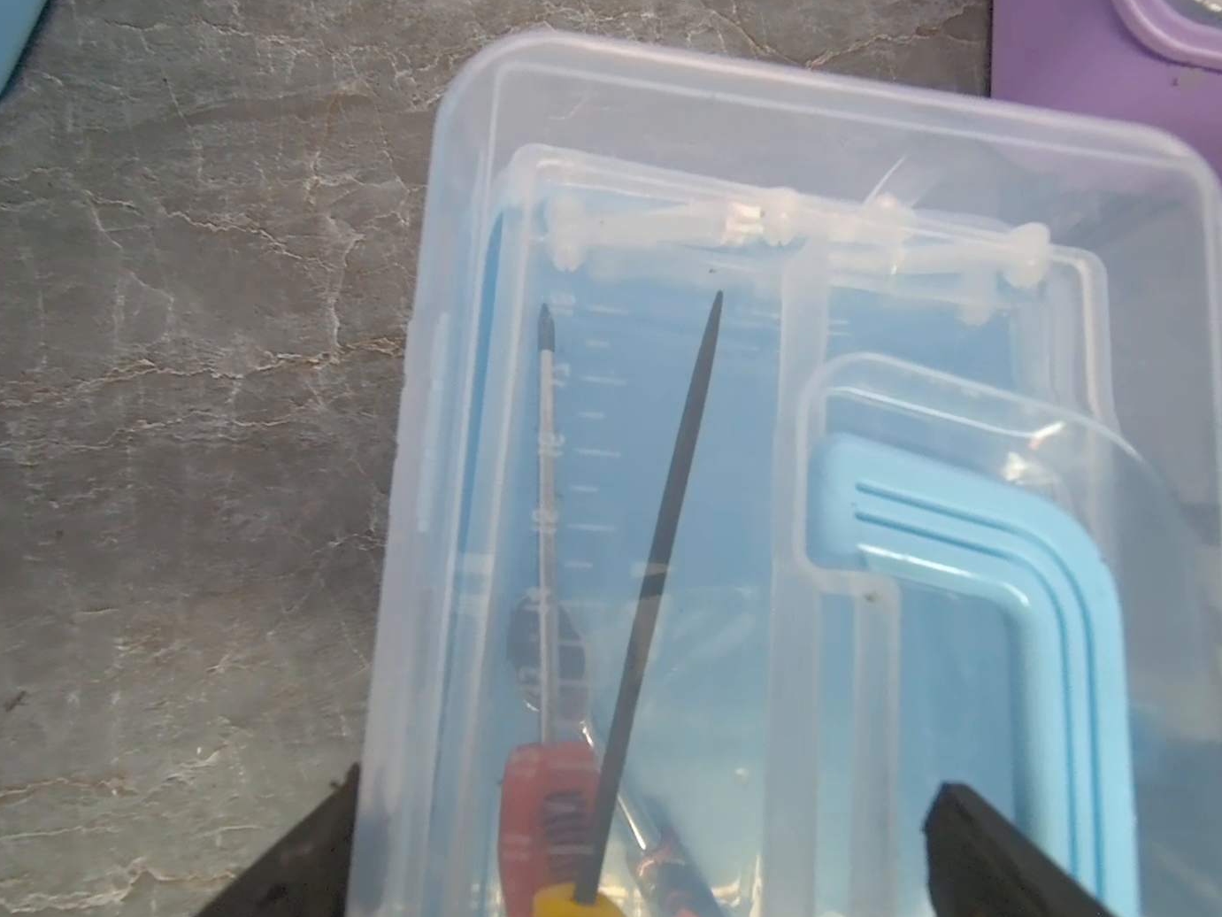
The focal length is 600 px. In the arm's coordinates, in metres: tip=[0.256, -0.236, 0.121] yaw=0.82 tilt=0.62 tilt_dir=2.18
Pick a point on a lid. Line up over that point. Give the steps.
Lid: at (1221, 23)
Spot straight below the gripper: (584, 692)
Error right in the image ≈ 0.182 m
Error up in the image ≈ 0.189 m
Image right, in the arm's axes = (cos(yaw), sin(yaw)) = (cos(0.82), sin(0.82)) = (0.682, 0.731)
Image up, in the arm's axes = (-sin(yaw), cos(yaw)) = (-0.731, 0.682)
Move = error right · image right + error up · image up = 0.182 · (0.682, 0.731) + 0.189 · (-0.731, 0.682) = (-0.014, 0.262) m
New position = tip + move = (0.256, -0.236) + (-0.014, 0.262) = (0.242, 0.026) m
Distance to move = √((-0.014)² + 0.262²) = 0.262 m
Lined up already (within 0.02 m)? 0.262 ≥ 0.02, so no
